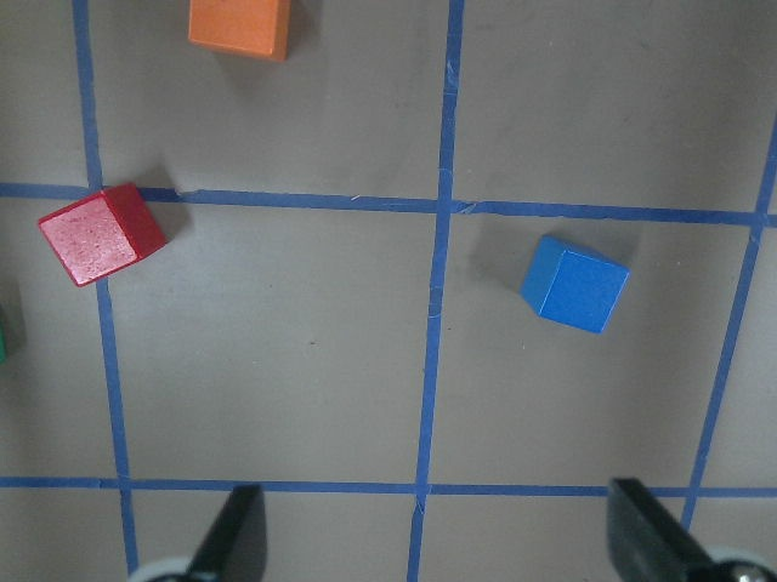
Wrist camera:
[request] Relative to the blue block at (573, 285), is a leftward gripper move in the camera view a move away from or toward it?
A) toward B) away from
[reply] B)
[request] If the picture were rotated 90 degrees to the left, would the blue block at (573, 285) sit below or above the red block at (106, 230)?
A) above B) below
[reply] A)
